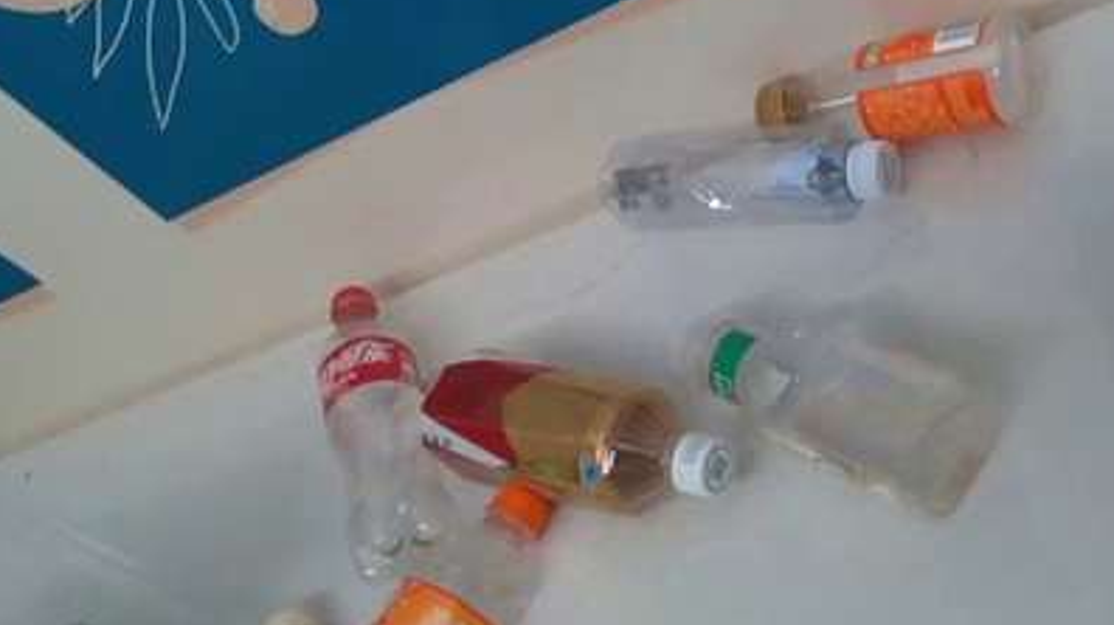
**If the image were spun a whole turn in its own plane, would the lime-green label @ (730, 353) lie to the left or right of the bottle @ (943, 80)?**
left

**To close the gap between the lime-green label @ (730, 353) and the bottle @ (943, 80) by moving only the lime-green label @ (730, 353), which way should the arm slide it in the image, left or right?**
right

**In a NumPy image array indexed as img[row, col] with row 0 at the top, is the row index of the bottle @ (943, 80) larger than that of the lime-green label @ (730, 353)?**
no

